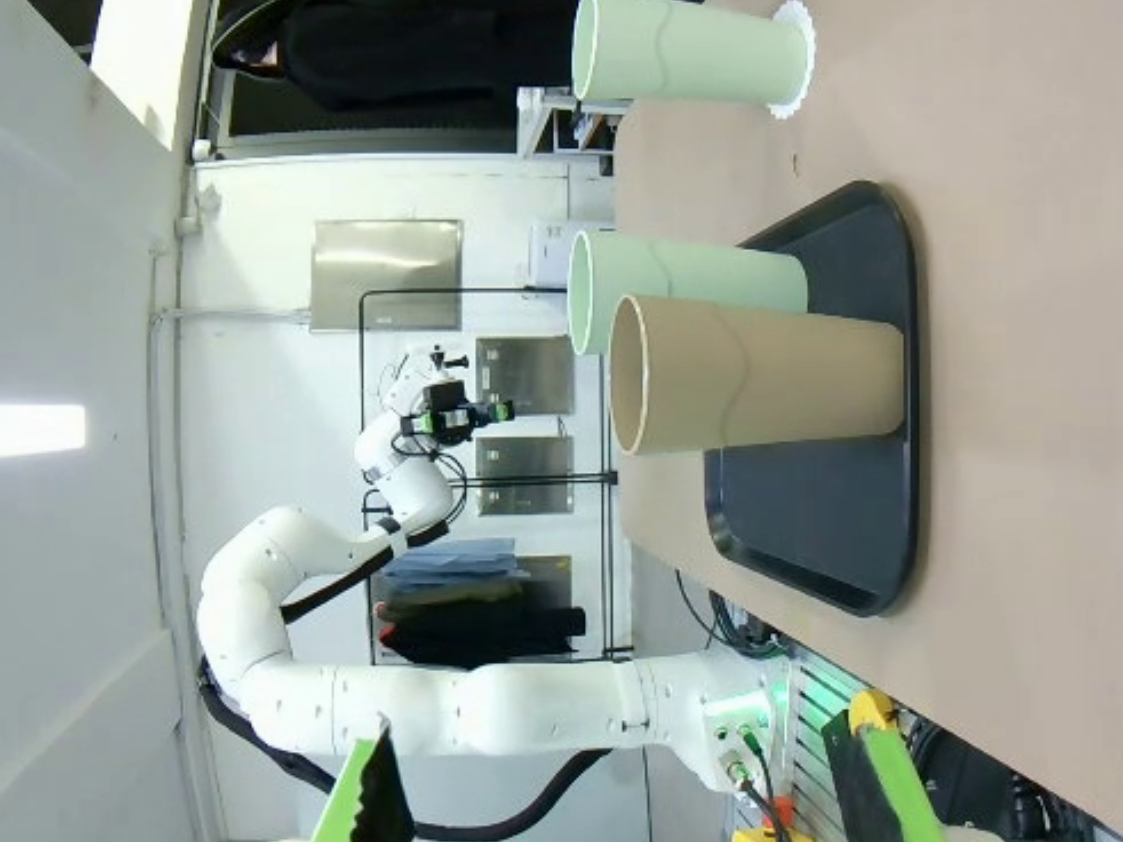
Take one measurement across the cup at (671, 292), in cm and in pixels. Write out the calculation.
True span ≈ 17.2 cm
Edge pixels: (568, 292), (808, 292)
Apparent span = 808 − 568 = 240 px
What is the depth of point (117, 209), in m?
3.170
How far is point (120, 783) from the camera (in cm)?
303.3
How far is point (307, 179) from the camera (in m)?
4.312
